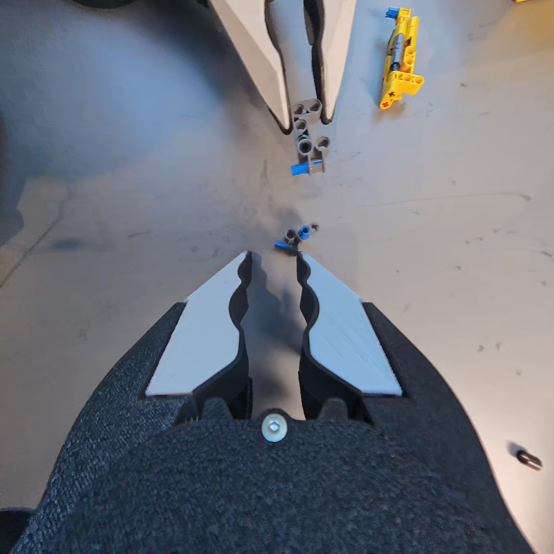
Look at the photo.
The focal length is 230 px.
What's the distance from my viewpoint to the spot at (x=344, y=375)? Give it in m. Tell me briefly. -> 0.067m.
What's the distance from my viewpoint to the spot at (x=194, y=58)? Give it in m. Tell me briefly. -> 0.177m.
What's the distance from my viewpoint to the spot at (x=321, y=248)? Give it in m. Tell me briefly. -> 0.160m.
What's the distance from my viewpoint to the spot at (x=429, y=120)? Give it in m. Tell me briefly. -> 0.175m.
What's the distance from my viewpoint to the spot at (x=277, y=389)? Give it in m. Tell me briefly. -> 0.146m.
